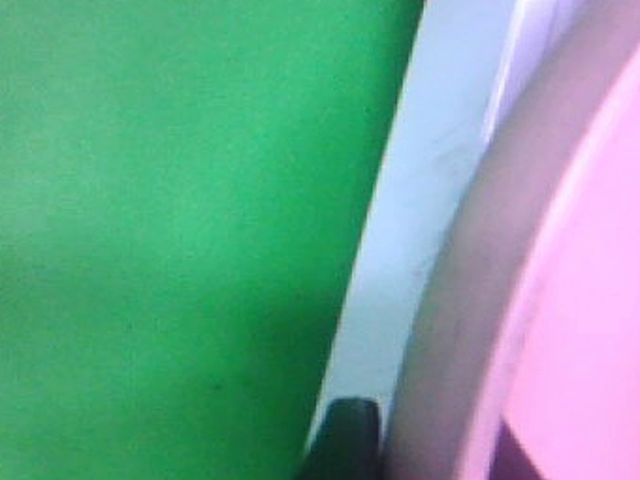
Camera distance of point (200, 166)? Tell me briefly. 16.2 cm, roughly.
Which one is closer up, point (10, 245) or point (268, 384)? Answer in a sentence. I'd say point (10, 245).
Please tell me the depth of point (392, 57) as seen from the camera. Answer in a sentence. Point (392, 57) sits about 17.7 cm away.
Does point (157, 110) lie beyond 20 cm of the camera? no
